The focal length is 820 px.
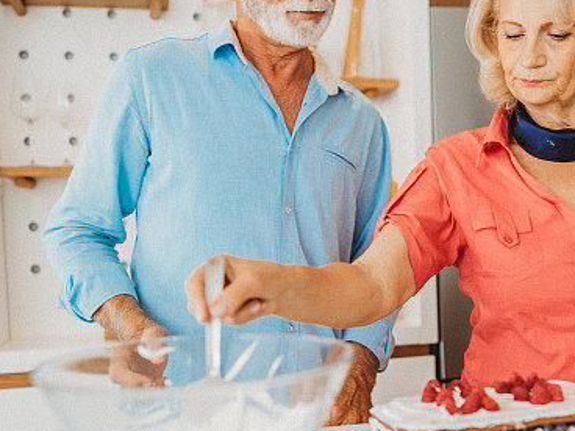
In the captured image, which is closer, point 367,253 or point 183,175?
point 367,253

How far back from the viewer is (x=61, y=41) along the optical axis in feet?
10.0

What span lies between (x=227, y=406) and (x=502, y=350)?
2.80ft

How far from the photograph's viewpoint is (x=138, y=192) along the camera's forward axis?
182 cm

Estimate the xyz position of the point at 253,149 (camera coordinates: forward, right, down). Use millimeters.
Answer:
(1779, -68, -139)

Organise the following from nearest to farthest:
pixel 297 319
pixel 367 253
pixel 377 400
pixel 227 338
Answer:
pixel 227 338, pixel 297 319, pixel 367 253, pixel 377 400

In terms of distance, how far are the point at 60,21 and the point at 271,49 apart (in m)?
1.48

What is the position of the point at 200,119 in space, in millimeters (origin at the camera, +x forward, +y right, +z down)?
(1766, -177, -198)

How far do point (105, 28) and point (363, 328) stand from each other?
6.03ft

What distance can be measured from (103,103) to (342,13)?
1556mm

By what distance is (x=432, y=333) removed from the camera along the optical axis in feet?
8.93

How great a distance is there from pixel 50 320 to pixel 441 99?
1.60m

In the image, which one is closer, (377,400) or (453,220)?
(453,220)

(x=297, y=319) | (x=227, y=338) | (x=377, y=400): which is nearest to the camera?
(x=227, y=338)

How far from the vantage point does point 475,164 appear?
4.99 feet

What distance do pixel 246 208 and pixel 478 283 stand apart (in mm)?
522

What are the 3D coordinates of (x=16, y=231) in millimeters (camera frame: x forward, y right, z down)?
(3008, -942, 64)

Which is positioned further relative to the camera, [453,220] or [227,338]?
[453,220]

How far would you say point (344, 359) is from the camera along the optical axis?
0.86 meters

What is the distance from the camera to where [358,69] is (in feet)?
9.71

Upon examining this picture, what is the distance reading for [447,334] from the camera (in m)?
2.79

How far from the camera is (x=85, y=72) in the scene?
307cm

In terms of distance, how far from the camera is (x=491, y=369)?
1476 millimetres
